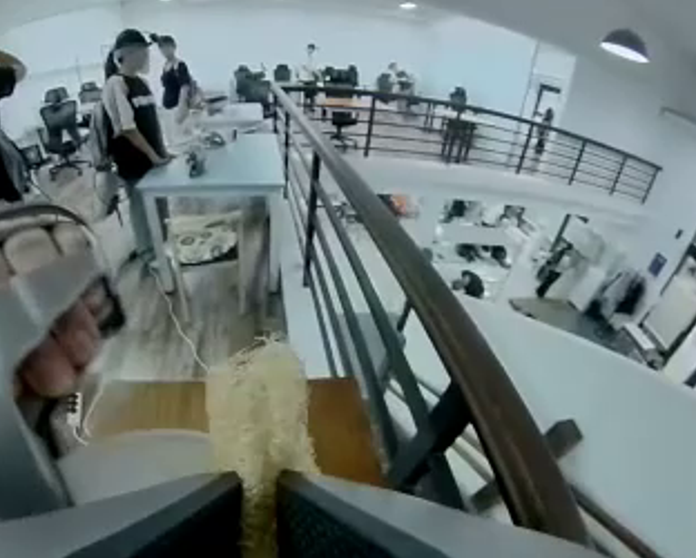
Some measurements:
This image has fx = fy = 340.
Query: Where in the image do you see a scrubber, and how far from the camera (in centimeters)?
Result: column 264, row 411, 10.3 centimeters
